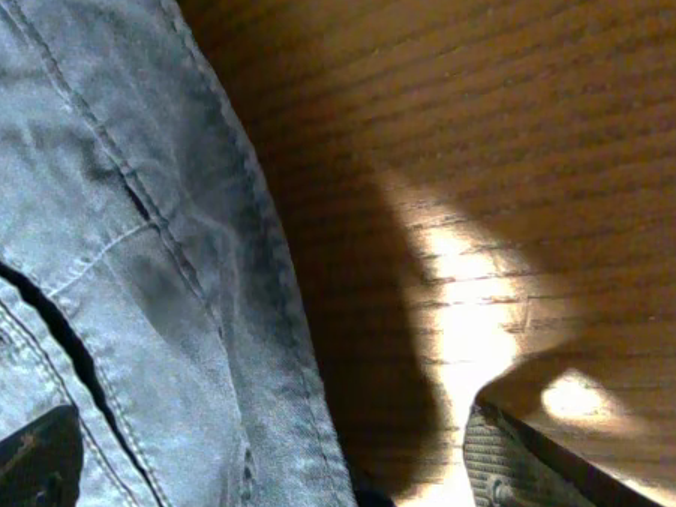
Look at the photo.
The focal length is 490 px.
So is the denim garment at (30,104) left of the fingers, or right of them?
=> left
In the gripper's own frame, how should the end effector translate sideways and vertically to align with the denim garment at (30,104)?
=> left: 53 millimetres and up: 59 millimetres
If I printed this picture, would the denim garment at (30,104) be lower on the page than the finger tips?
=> no
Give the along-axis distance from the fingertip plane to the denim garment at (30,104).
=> 39 millimetres
